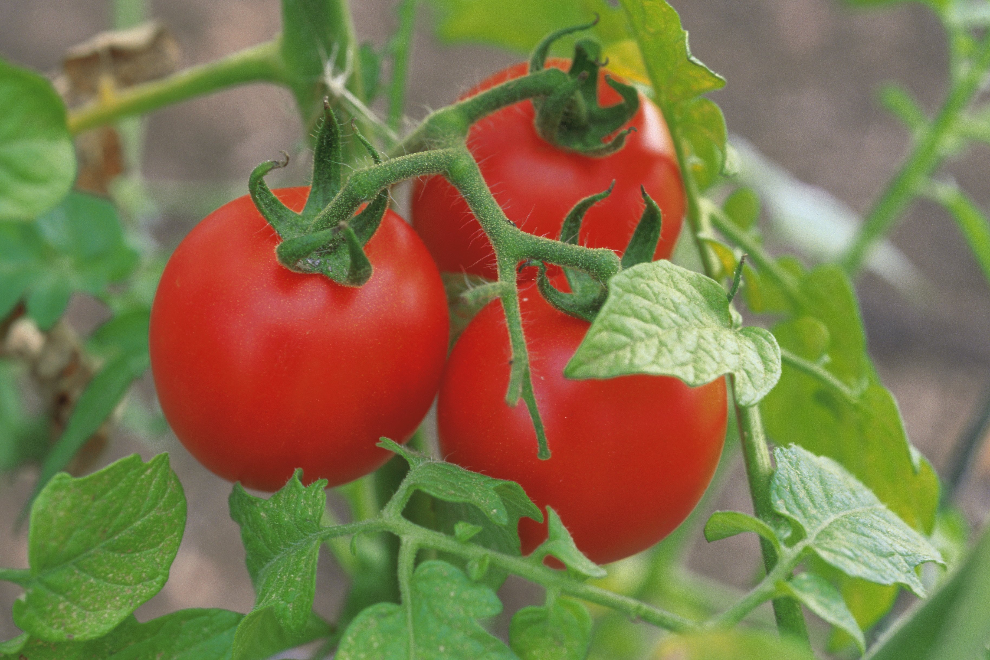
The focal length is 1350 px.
### The tomato cluster: how wide?
A) 230 millimetres
B) 117 millimetres
B

### Give me the width of the ripe tomato at <293, 352>, please.
A) 101 millimetres
B) 61 millimetres
B

### Estimate how far the ripe tomato at <293, 352> lies from the green leaf at <841, 416> in the physical scene.
A) 145 millimetres
B) 100 millimetres
A

